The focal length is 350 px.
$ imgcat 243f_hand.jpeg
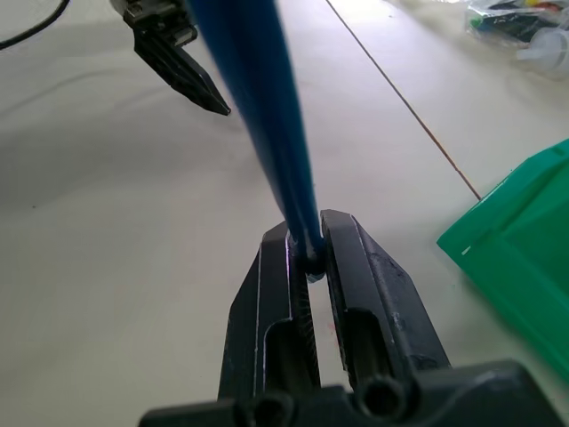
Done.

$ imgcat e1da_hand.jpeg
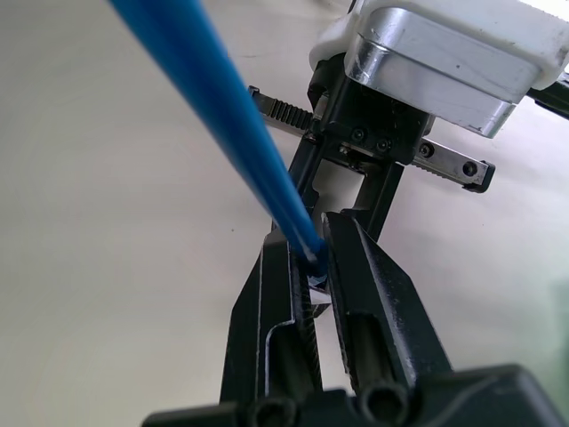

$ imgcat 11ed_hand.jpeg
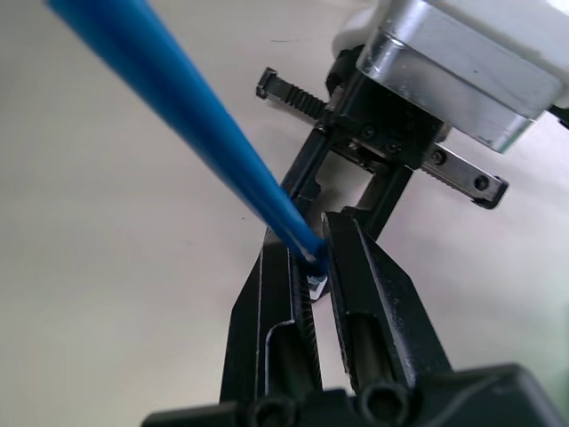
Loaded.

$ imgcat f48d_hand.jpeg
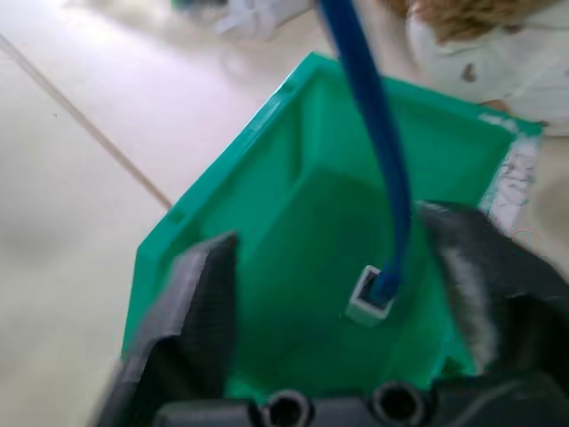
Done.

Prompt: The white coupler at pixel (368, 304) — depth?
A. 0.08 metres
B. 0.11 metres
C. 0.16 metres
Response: C.

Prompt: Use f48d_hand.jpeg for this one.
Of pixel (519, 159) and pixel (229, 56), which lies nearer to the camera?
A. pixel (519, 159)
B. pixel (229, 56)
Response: A.

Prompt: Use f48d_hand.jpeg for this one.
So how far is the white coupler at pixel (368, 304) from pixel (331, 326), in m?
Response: 0.03 metres.

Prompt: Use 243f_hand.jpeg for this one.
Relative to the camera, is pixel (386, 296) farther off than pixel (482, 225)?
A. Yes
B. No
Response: B.

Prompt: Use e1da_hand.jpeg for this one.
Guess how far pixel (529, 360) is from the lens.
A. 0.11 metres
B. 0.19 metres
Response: B.

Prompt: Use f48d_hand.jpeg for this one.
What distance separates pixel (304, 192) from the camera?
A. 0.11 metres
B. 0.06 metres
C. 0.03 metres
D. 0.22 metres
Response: D.

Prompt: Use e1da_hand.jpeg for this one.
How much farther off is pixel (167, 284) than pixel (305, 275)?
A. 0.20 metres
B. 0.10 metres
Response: B.

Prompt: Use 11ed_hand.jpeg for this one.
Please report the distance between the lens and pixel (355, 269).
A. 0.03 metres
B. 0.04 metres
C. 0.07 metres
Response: C.

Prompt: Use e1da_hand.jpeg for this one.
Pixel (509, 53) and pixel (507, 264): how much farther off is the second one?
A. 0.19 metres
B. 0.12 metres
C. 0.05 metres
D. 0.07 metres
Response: B.

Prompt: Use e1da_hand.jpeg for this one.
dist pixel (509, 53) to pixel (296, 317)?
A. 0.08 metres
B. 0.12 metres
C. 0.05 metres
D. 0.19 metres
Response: A.

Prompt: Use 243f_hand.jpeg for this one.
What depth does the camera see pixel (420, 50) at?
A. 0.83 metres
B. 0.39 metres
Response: B.

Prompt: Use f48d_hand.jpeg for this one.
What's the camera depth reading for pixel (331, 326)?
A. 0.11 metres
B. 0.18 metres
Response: B.

